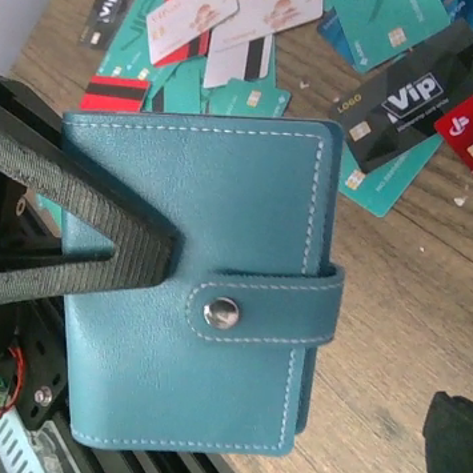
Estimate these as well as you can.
**Which half, bottom or top, does the teal-green card @ x=388, y=7 occupy after the frame is given a three-quarter turn anticlockwise?
A: top B: bottom**
B

**Would the teal-green card @ x=388, y=7 have to move leftward in the image to sit directly above or below the white card @ x=205, y=1?
A: no B: yes**
B

**If you push the red card @ x=107, y=93 sideways from its right side, as seen from the camera, does it move toward the gripper or away from the gripper?
A: toward the gripper B: away from the gripper**
B

**Swiping the red card @ x=107, y=93 toward the gripper: right or left, from the camera's view?
A: left B: right**
B

**If the picture were mirrored top-to-bottom, would the red card @ x=107, y=93 then sit nearer the bottom edge than the teal-green card @ x=388, y=7?
A: yes B: no**
B

